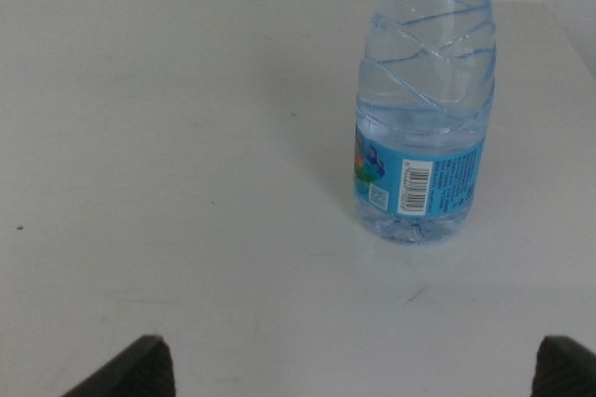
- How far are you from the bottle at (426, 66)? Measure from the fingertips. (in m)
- ~0.166 m
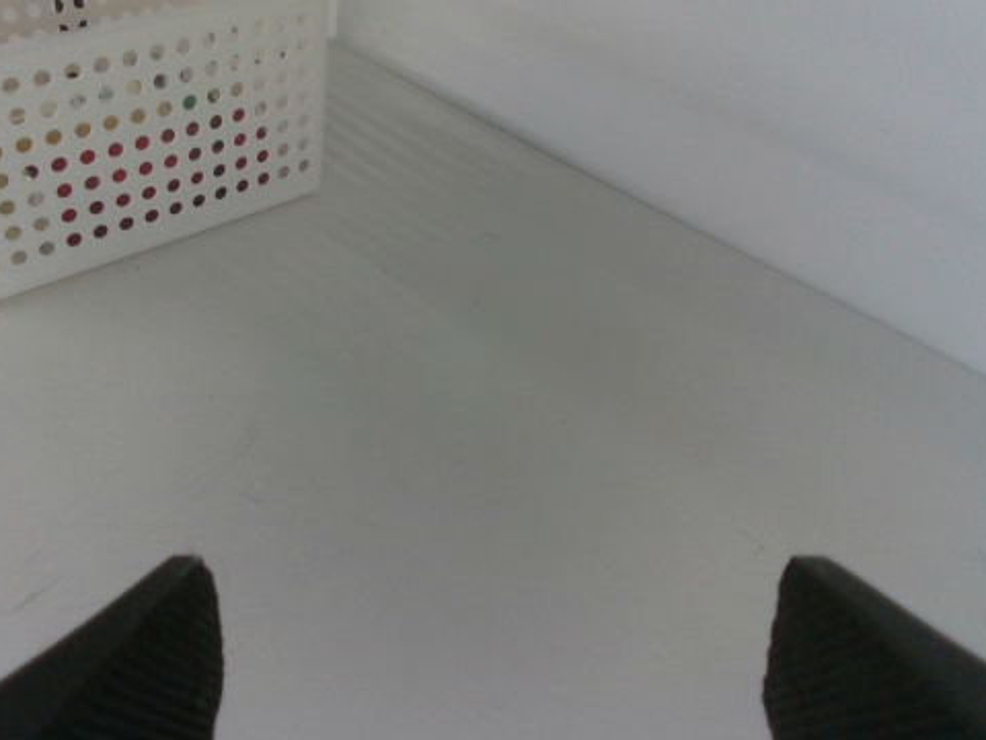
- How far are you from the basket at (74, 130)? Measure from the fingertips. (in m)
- ~0.450 m
